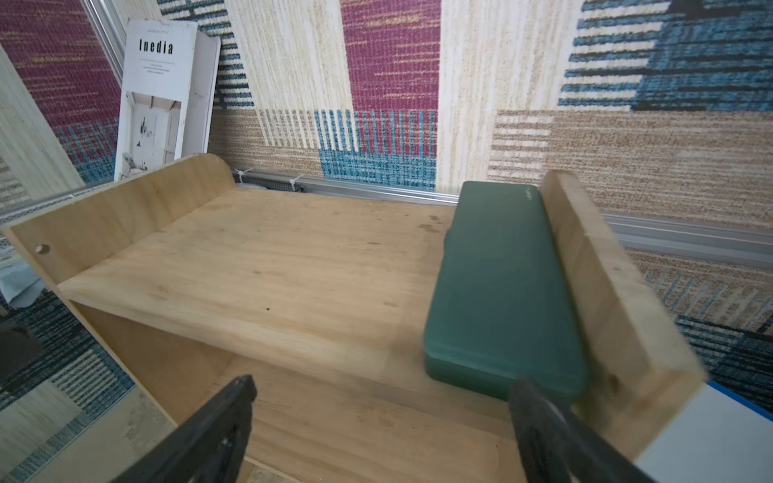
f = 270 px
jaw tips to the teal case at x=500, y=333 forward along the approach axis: 3.8 cm
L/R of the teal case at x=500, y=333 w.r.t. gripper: right
